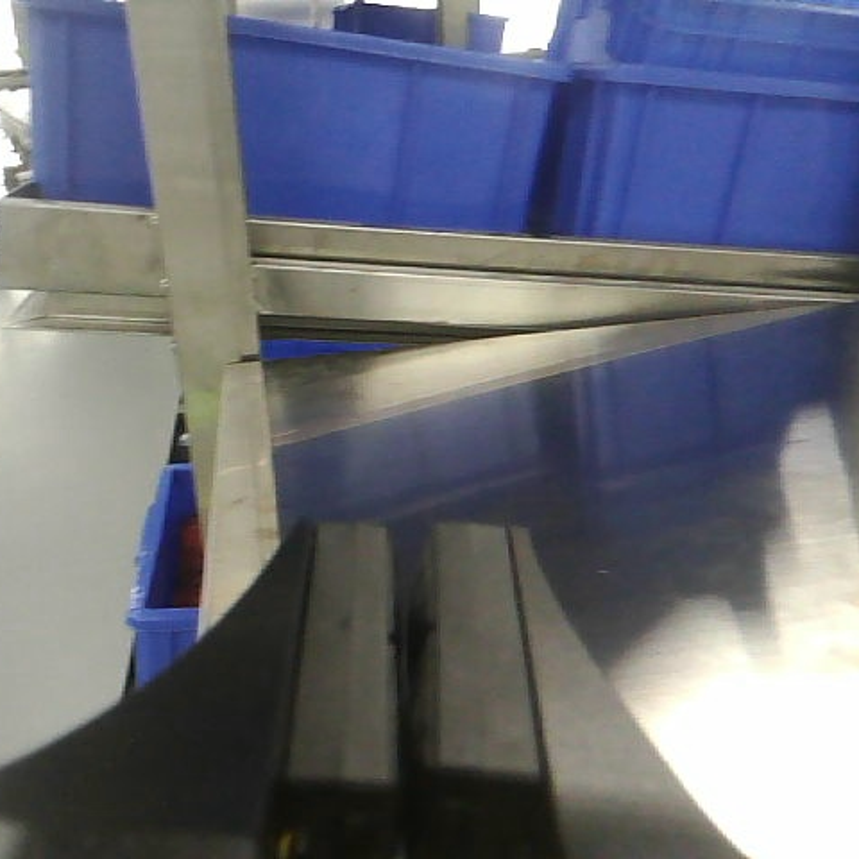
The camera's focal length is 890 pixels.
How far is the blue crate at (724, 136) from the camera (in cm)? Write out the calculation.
Actual span ~ 14.2 cm
Endpoints: (717, 243), (729, 76)
Span in the image = sqrt((729 - 717)**2 + (243 - 76)**2) = 167 px
Depth = focal length * actual span / span in the image = 890 * 14.2 / 167 = 75.7 cm
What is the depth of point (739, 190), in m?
0.79
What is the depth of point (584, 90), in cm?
78.2
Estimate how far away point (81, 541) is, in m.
1.72
